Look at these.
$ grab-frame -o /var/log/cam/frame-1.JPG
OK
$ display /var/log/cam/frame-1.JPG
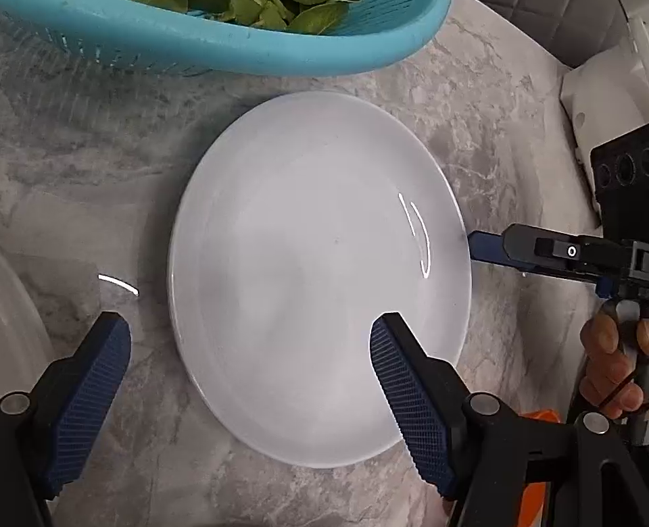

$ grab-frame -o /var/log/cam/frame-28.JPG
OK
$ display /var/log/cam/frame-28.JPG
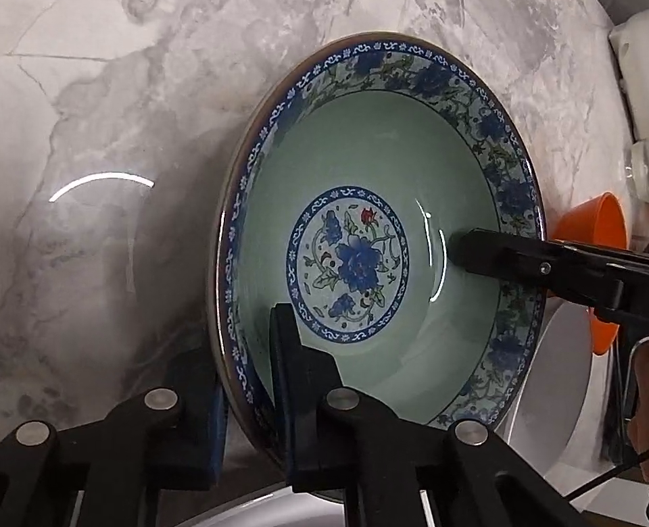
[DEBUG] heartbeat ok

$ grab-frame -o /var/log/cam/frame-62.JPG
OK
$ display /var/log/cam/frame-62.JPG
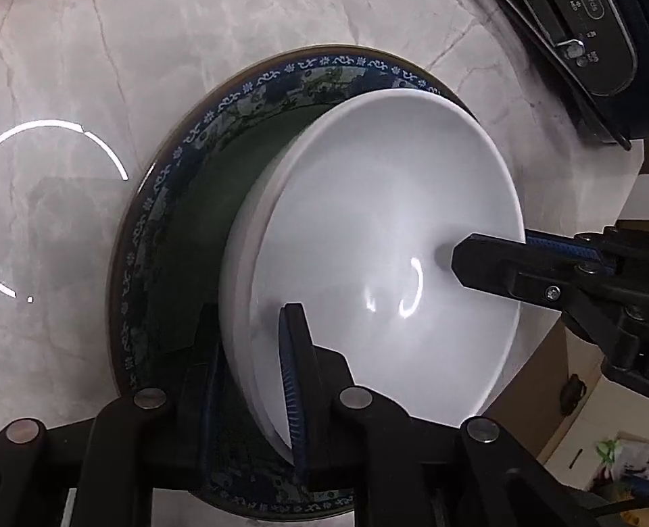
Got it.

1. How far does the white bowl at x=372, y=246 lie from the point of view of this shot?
15.1 cm
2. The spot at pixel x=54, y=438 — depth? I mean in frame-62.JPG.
6.4 cm
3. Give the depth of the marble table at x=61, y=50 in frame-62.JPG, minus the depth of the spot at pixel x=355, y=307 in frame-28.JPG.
-5.4 cm
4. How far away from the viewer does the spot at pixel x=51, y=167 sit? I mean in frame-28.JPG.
12.5 cm
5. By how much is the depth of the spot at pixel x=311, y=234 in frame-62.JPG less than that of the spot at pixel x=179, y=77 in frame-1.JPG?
4.6 cm
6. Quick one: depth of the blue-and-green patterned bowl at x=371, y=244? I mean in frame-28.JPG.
16.5 cm
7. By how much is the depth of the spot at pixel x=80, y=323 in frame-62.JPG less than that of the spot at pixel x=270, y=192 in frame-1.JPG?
8.3 cm
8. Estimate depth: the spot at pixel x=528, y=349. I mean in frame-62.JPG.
26.8 cm
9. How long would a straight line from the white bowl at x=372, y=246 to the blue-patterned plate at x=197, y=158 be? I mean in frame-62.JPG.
7.5 cm
